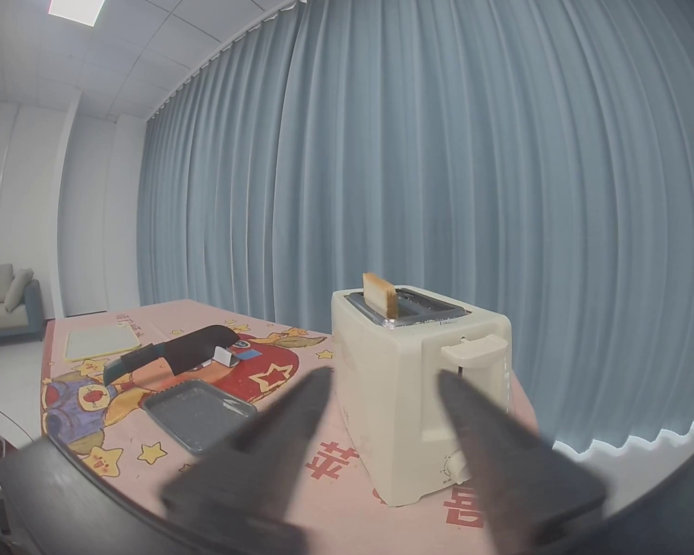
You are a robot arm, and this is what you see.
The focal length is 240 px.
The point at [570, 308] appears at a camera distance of 67.7 centimeters.
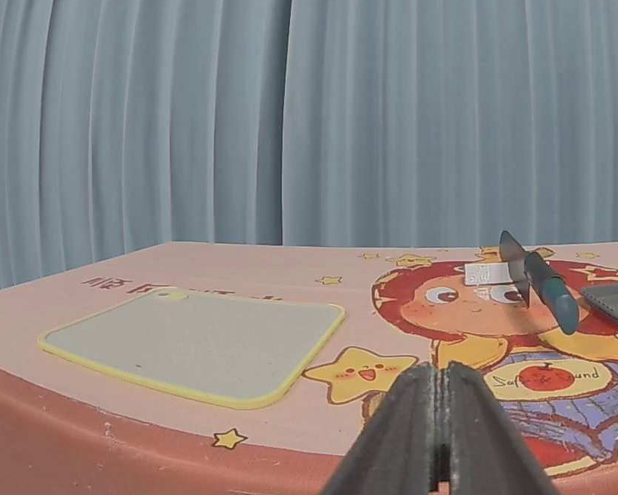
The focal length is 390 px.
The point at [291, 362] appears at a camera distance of 31.8 centimeters.
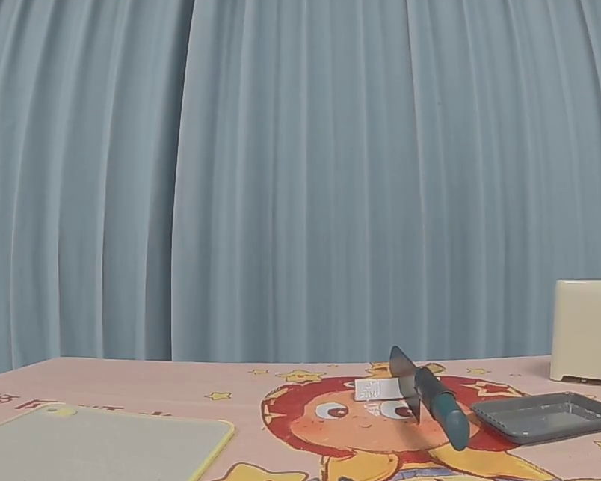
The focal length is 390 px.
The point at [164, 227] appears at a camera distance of 126.3 centimeters.
